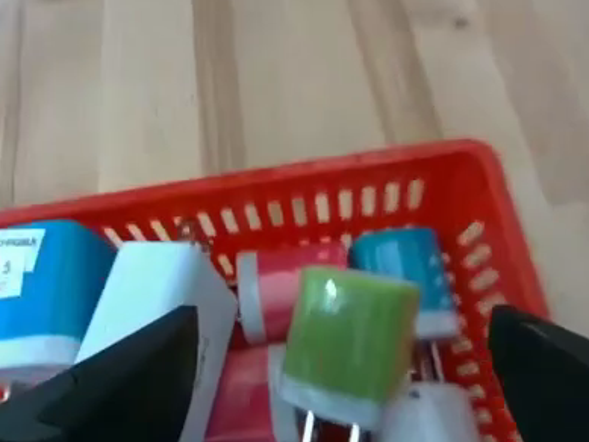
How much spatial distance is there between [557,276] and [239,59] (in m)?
0.156

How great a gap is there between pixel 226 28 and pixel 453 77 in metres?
0.104

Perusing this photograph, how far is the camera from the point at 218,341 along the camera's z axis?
128mm

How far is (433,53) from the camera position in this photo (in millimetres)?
212

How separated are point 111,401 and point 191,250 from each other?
5.5 cm

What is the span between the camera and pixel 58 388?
0.067 m

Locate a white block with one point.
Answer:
[162, 303]

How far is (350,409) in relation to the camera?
10.7 centimetres

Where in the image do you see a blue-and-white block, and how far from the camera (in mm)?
[18,303], 114 mm

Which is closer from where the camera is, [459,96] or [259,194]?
[259,194]

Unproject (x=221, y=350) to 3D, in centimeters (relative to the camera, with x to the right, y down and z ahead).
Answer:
(-1.9, 3.4, 12.9)

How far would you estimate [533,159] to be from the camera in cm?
18.8

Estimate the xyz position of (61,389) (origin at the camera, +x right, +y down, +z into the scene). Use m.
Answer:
(-0.032, 0.023, 0.066)

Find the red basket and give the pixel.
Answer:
(479, 203)

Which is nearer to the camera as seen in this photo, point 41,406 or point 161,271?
point 41,406

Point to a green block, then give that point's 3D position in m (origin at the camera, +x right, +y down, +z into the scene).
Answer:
(342, 339), at (0.011, 0.027, 0.109)

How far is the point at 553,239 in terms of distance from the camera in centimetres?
17.5

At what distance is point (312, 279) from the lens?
0.114 metres

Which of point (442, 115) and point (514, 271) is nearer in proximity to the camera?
point (514, 271)

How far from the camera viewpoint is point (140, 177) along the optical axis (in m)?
0.200

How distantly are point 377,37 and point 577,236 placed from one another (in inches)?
4.62
